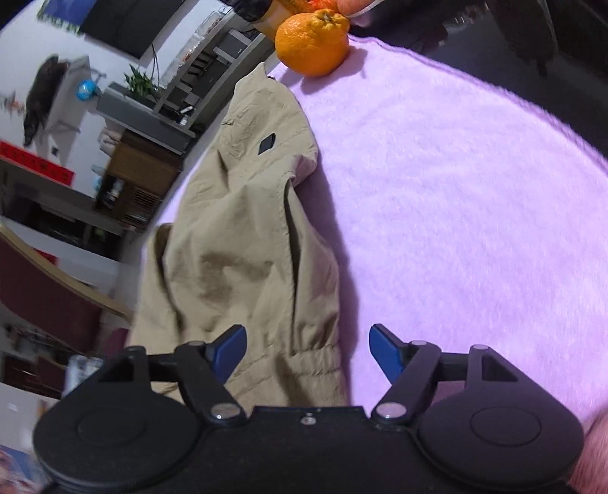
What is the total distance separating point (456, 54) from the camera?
0.180m

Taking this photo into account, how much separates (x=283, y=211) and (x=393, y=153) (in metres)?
0.106

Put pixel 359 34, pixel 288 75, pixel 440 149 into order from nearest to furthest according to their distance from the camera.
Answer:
pixel 440 149 < pixel 359 34 < pixel 288 75

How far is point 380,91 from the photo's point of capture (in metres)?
0.232

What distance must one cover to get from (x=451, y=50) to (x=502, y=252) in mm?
206

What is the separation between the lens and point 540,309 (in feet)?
0.354

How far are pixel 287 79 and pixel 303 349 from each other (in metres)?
0.415

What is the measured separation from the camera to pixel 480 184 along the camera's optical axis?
0.149 m

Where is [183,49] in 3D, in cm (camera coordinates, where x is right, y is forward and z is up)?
(-99.4, 157.3, 168.6)

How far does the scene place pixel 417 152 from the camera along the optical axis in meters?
0.188

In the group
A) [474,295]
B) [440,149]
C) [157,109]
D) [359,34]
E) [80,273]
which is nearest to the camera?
[474,295]

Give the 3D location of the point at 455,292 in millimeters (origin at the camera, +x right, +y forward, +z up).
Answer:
(83, 145, -16)

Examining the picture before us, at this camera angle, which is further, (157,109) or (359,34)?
(157,109)

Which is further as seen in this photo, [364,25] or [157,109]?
[157,109]

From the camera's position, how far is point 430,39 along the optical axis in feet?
0.674

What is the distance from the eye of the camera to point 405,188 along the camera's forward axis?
18.8 cm

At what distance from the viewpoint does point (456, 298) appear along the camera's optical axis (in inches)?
5.66

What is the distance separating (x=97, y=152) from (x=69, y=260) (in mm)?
1642

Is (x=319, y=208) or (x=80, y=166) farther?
(x=80, y=166)

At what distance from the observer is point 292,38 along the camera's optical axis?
0.259m

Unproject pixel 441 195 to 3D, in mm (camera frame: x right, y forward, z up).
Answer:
(86, 167, 45)

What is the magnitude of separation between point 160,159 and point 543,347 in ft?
8.148

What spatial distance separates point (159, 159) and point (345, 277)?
2.343m
